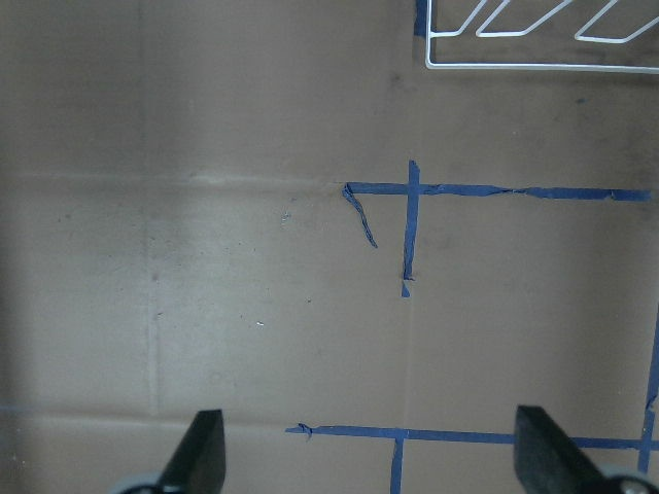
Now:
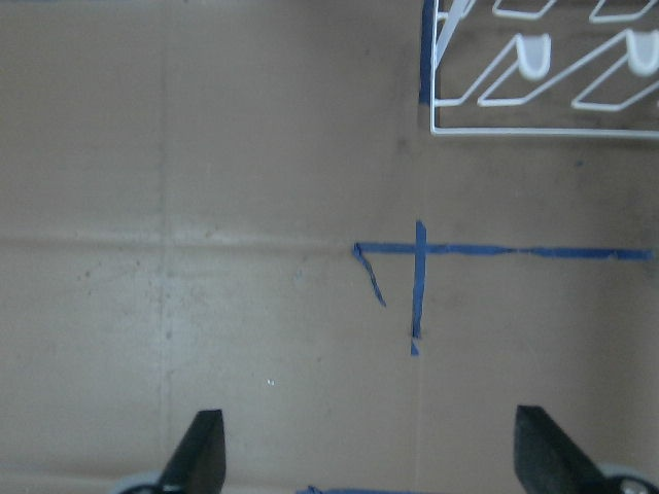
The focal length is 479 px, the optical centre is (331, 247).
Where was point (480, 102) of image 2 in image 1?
[478, 34]
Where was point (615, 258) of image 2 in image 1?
[611, 200]
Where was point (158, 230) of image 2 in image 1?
[140, 169]
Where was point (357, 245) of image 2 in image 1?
[348, 185]
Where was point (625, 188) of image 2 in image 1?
[626, 127]
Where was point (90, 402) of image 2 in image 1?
[77, 345]
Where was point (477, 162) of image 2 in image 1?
[474, 98]
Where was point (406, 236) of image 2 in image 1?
[398, 176]
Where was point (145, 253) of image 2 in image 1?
[128, 194]
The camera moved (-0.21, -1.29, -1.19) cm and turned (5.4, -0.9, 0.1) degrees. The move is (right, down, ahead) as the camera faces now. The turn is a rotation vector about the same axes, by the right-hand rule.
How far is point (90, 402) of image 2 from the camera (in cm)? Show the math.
In image 1: (77, 345)
Lens distortion: small
Corrected for the turn = (77, 345) rotated by (-5.4, 0.9, -0.1) degrees = (81, 393)
Shift in x = 81 - 90 = -9 px, too small to triangulate
Depth ≈ 48.5 cm
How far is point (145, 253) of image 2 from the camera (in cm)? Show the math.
In image 1: (128, 194)
Lens distortion: small
Corrected for the turn = (128, 194) rotated by (-5.4, 0.9, -0.1) degrees = (138, 240)
Shift in y = 240 - 253 = -13 px
Pixels from centre = 240 - 247 = -7 px
Depth = (focal length * move down - pixels from centre * move ahead) / shift = (479 * (-1.29) - (-7) * (-1.19)) / (-13) = (-617.91 - 8.33) / (-13) = -626.24 / (-13) = 48.2 cm
